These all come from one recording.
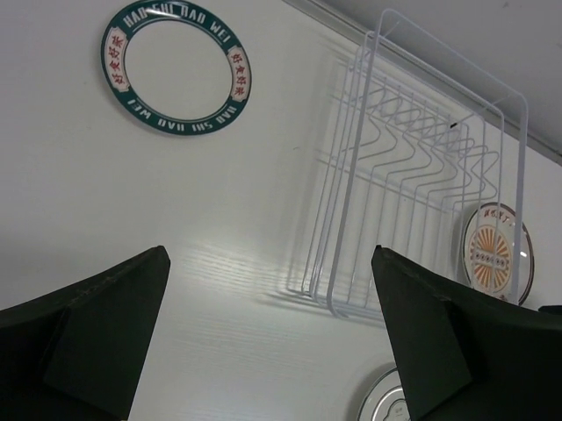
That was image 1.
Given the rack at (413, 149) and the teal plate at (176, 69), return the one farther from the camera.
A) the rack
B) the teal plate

A

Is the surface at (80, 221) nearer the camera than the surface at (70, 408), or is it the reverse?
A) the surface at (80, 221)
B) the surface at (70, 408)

B

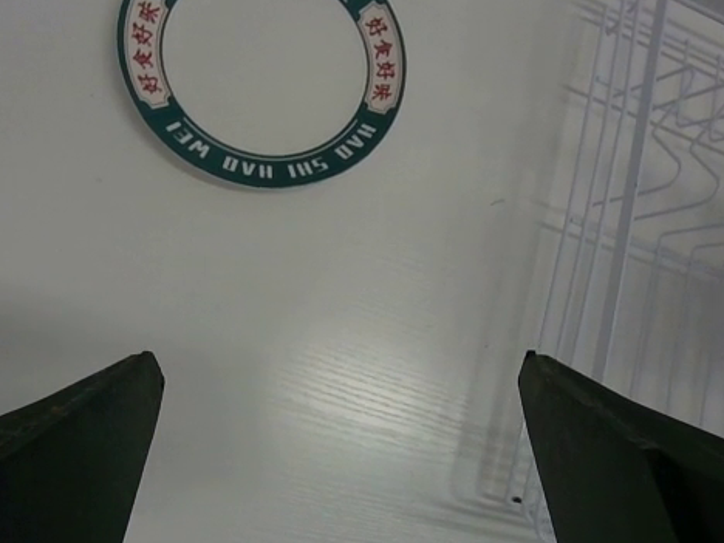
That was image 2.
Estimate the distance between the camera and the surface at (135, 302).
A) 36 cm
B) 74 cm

A

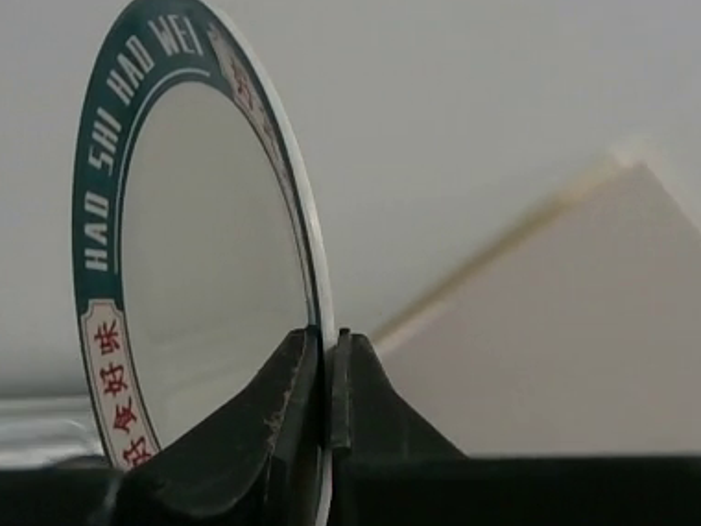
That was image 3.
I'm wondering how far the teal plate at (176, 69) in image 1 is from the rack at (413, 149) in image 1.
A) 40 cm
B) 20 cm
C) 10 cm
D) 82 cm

A

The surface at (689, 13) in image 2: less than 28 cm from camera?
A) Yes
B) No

B

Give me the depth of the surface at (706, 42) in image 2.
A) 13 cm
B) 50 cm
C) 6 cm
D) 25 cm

B

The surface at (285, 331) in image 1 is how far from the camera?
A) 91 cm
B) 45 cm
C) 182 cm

B

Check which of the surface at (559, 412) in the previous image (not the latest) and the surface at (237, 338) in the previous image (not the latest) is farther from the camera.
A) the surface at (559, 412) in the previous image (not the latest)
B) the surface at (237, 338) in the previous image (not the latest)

B

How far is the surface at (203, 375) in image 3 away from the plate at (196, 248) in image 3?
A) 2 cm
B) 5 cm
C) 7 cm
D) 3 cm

D

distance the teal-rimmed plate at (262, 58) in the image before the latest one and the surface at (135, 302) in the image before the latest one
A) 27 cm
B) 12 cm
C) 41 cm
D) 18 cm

D

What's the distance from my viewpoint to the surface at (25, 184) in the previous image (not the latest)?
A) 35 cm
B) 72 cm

A

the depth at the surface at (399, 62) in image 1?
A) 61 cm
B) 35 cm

A

